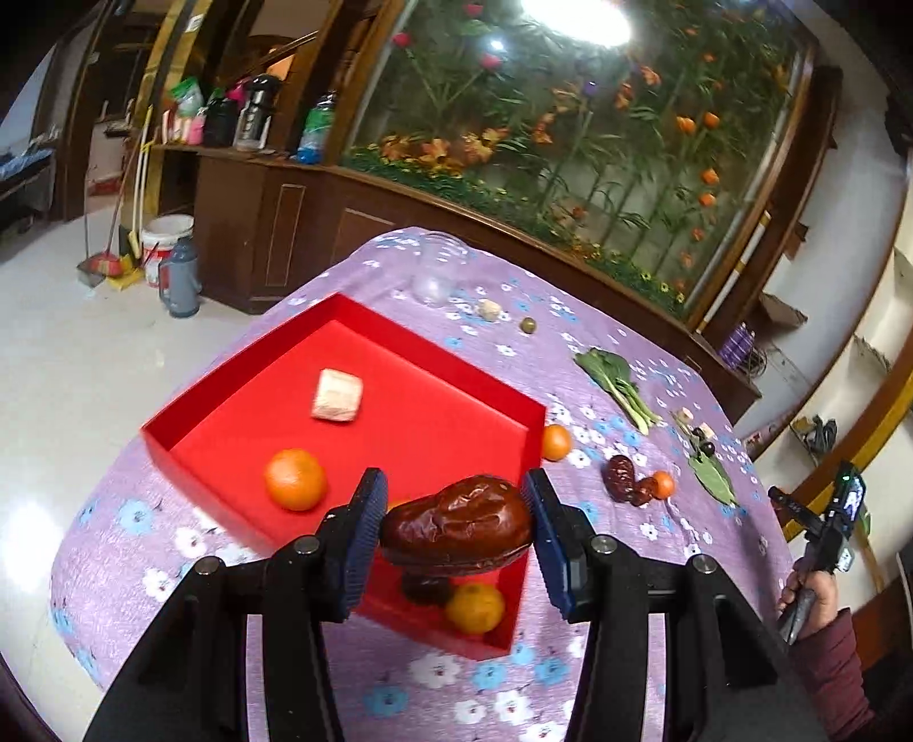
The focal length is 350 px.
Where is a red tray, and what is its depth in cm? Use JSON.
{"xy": [240, 377], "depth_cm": 22.3}
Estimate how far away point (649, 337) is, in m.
1.449
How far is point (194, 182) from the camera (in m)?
1.316
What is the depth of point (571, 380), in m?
0.457
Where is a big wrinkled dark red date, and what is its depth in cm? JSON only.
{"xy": [457, 529], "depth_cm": 9.4}
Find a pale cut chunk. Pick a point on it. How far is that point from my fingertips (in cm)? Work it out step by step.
Where the fingertips would meet: at (454, 476), depth ≈ 13.1 cm
Pale cut chunk: at (337, 395), depth ≈ 23.4 cm
Ahead = object depth - fingertip depth = 23.4 - 13.1 = 10.3 cm
Right of the fingertips ≈ -8.1 cm
Down from the fingertips ≈ -2.7 cm
Straight-line distance = sqrt(ahead^2 + right^2 + down^2) = sqrt(10.3^2 + (-8.1)^2 + (-2.7)^2) = 13.4 cm
